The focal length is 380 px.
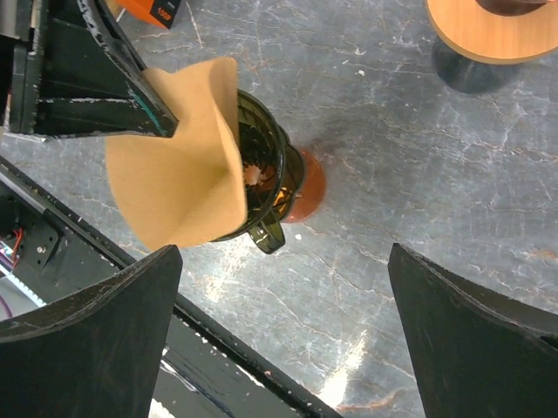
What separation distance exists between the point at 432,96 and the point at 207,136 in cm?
28.6

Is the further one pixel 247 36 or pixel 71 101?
pixel 247 36

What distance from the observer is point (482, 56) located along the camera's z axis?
0.263 meters

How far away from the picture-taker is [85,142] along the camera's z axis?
0.545m

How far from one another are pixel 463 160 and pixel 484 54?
0.154m

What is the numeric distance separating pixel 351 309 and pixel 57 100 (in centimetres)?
35.3

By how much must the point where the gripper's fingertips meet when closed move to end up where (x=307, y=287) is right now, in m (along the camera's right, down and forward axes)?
(0.032, 0.076, 0.297)

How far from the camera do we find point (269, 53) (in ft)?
1.517

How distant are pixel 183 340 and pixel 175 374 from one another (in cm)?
4.5

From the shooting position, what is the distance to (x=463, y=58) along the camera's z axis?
1.296 ft

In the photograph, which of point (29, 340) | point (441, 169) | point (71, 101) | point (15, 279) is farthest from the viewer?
point (15, 279)

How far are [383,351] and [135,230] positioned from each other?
312 mm

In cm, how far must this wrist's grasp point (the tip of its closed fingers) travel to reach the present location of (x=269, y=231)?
10.3

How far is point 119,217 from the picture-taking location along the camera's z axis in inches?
20.70

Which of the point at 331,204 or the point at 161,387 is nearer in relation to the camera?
the point at 331,204

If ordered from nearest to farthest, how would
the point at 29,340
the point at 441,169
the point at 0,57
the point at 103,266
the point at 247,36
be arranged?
the point at 29,340 → the point at 0,57 → the point at 441,169 → the point at 247,36 → the point at 103,266

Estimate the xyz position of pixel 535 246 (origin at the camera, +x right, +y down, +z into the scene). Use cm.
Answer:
(26.3, 3.9, 37.5)

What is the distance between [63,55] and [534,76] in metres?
0.420

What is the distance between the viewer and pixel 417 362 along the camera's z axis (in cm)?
11.8

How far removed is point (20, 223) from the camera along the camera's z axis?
565mm

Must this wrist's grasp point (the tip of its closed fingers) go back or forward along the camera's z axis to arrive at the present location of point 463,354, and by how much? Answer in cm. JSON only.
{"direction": "back", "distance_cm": 6.3}

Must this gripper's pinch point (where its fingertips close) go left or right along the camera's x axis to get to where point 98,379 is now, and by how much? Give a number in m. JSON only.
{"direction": "left", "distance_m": 0.043}

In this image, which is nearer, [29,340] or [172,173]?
[29,340]

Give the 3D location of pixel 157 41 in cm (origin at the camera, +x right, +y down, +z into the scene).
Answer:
(-16.4, -22.7, 51.1)

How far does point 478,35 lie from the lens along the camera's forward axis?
26.4cm

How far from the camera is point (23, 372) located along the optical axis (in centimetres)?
6.2

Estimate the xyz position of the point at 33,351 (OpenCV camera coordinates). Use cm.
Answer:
(-4.2, 2.4, 6.5)
